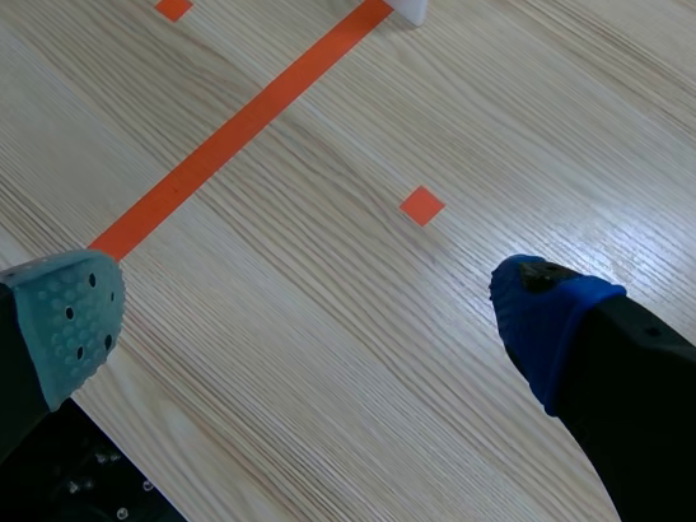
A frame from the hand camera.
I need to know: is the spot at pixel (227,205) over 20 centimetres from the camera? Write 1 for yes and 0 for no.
1
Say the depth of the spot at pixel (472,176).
The spot at pixel (472,176) sits 30.8 centimetres from the camera.
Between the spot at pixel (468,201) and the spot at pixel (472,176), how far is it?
A straight line from the spot at pixel (472,176) to the spot at pixel (468,201) would be 1.8 centimetres long.
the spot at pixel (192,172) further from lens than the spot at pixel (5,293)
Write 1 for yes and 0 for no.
1
